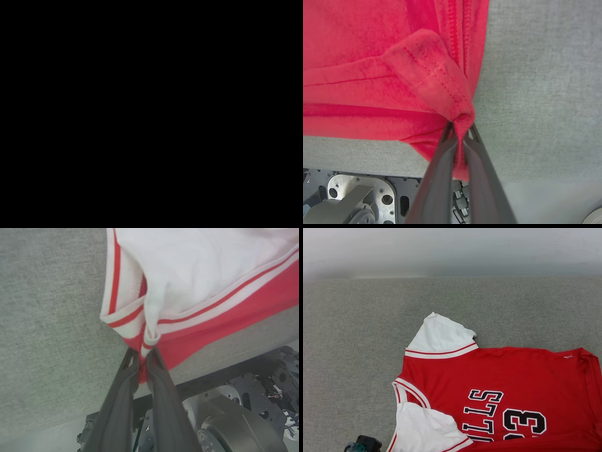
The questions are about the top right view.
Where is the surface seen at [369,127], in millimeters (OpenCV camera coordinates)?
(-65, 12, 121)

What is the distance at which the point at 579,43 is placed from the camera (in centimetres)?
9.2

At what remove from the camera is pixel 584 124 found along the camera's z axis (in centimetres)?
10.5

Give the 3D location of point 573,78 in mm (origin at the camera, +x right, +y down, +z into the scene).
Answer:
(81, -23, 98)

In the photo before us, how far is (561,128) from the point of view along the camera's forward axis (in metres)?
0.108

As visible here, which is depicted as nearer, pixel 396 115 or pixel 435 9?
pixel 435 9

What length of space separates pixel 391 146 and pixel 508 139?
0.317ft

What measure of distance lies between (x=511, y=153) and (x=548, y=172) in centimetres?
3.7

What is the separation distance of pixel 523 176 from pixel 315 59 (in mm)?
183

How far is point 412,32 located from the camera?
3.80 inches

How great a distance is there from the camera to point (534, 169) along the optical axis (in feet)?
0.392

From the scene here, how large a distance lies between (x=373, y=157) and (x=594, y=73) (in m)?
0.185

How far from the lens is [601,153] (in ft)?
0.360

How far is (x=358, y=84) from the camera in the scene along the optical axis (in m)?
0.110

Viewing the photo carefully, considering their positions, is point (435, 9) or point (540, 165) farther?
point (540, 165)

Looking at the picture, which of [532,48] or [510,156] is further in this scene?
[510,156]

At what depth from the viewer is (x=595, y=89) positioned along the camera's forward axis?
0.098 m

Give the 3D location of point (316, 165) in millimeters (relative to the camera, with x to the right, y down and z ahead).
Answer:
(-136, 54, 152)

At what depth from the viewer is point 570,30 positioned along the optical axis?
90mm

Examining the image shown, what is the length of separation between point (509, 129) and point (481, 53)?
5.8 cm
